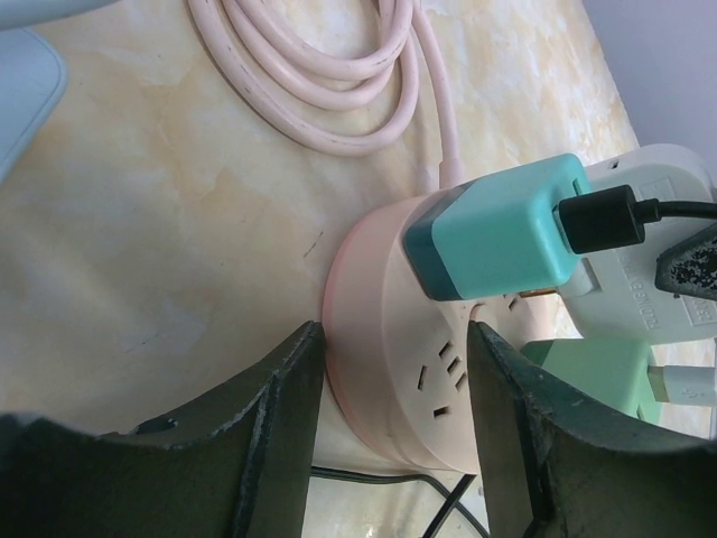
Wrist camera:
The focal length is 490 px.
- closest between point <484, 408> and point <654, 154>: Point <484, 408>
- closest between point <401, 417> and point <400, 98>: Point <401, 417>
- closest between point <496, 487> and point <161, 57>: Point <496, 487>
